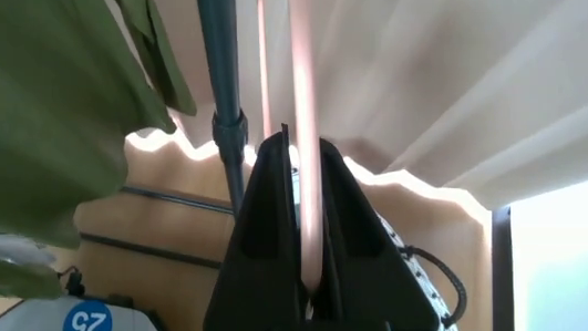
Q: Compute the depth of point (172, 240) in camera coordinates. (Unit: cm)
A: 99.0 centimeters.
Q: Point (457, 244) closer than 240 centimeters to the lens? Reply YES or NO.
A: YES
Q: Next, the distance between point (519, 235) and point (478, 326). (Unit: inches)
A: approx 11.1 inches
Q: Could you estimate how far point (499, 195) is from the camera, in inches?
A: Looks like 43.0 inches.
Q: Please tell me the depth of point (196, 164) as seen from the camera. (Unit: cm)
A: The depth is 105.0 centimeters.
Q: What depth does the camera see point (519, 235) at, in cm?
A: Estimated at 106.0 centimeters.
